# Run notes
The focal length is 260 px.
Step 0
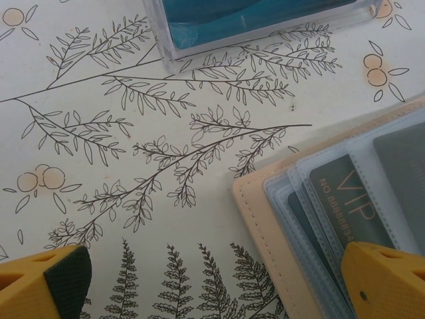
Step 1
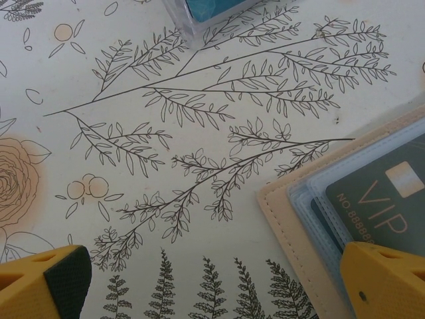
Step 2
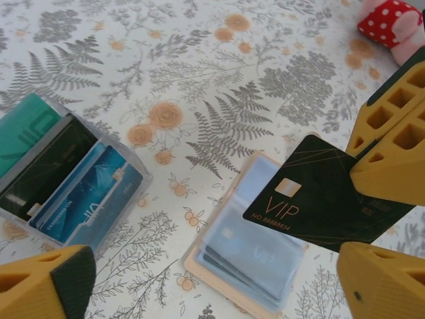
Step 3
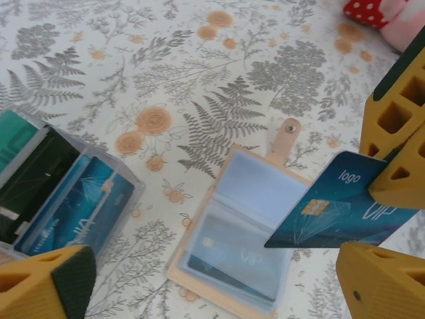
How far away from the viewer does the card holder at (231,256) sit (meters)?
Approx. 0.249 m

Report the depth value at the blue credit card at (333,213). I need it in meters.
Approx. 0.113 m

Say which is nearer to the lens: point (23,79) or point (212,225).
Point (212,225)

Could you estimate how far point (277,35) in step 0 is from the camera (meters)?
Approx. 0.122 m

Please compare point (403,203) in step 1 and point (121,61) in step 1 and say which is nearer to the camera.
Point (403,203) in step 1

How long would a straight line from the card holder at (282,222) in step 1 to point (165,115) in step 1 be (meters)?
Approx. 0.068 m

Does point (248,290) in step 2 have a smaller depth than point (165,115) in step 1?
No

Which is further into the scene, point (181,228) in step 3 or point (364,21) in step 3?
Point (364,21) in step 3

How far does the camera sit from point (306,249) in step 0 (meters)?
Approx. 0.100 m

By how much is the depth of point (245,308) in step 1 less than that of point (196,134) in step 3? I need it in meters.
0.209 m

